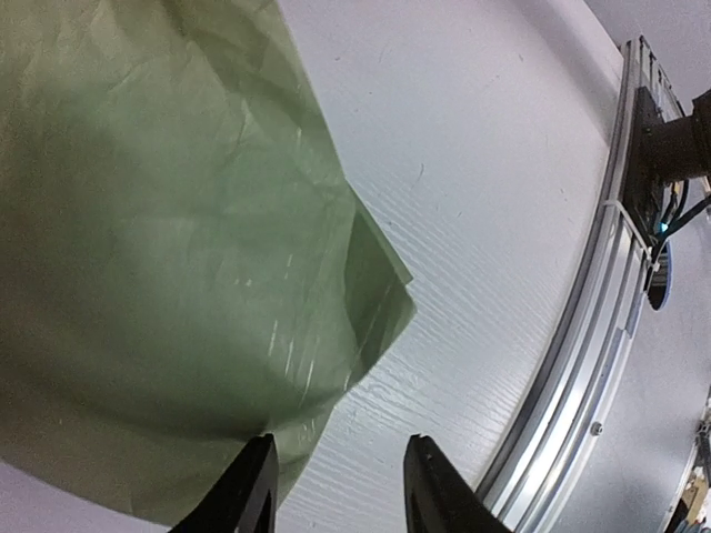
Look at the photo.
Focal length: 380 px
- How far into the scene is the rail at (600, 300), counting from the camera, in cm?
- 24.2 centimeters
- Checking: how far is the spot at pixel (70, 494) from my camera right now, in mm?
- 113 millimeters
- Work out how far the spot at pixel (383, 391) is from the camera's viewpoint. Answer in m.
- 0.177 meters
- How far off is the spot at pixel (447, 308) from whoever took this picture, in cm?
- 19.5 centimeters
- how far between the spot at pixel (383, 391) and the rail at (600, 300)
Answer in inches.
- 7.5 inches
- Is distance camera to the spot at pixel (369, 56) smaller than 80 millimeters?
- nope
